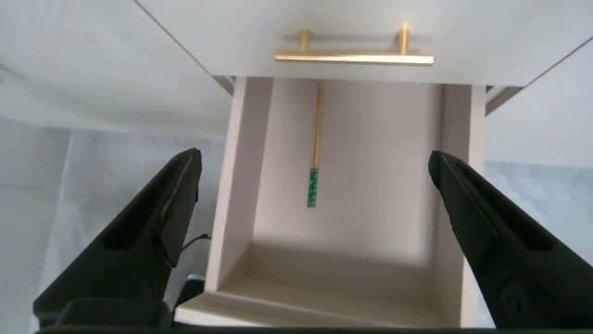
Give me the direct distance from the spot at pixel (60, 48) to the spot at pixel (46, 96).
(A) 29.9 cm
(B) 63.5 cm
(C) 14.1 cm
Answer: (A) 29.9 cm
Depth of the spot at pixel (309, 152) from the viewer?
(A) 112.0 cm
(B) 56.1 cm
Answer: (B) 56.1 cm
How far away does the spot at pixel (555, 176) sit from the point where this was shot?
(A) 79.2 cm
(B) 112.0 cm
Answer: (A) 79.2 cm
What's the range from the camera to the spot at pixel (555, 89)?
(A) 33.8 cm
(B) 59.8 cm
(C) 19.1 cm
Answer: (A) 33.8 cm
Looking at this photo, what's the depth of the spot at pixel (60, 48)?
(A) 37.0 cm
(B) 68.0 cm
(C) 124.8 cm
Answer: (A) 37.0 cm
